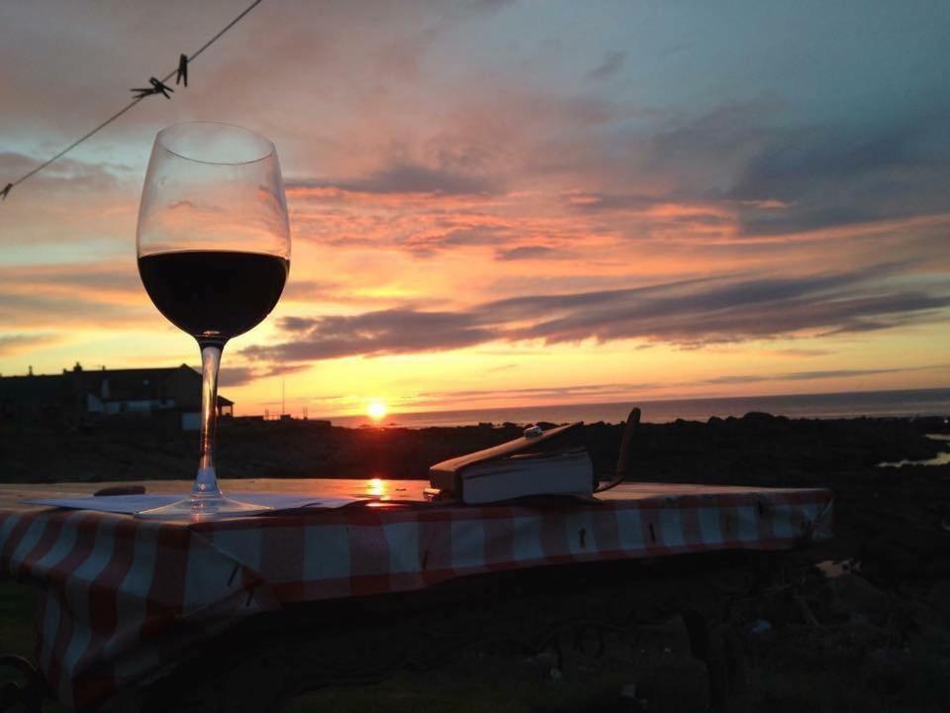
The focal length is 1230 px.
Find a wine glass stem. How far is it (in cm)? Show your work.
Pixel: (209, 419)
Endpoints: (203, 498), (211, 342)
Apparent span = sqrt((211 - 203)^2 + (498 - 342)^2) = 156 px
Physical span ≈ 8.8 cm
Distance from the camera = focal length * physical span / apparent span = 1230 * 8.8 / 156 = 69.4 cm
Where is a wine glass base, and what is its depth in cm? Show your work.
Pixel: (204, 509)
Endpoints: (136, 513), (271, 507)
Apparent span = sqrt((271 - 136)^2 + (513 - 507)^2) = 135 px
Physical span ≈ 7.4 cm
Distance from the camera = focal length * physical span / apparent span = 1230 * 7.4 / 135 = 67.4 cm
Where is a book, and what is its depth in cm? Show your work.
Pixel: (516, 470)
Endpoints: (430, 482), (589, 458)
Apparent span = sqrt((589 - 430)^2 + (482 - 458)^2) = 161 px
Physical span ≈ 9.6 cm
Distance from the camera = focal length * physical span / apparent span = 1230 * 9.6 / 161 = 73.3 cm
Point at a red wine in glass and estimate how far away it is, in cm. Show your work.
Pixel: (214, 288)
Endpoints: (142, 282), (281, 290)
Apparent span = sqrt((281 - 142)^2 + (290 - 282)^2) = 139 px
Physical span ≈ 8.1 cm
Distance from the camera = focal length * physical span / apparent span = 1230 * 8.1 / 139 = 71.7 cm
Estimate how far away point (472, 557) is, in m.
0.691
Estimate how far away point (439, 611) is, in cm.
73.1
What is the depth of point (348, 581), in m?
0.644
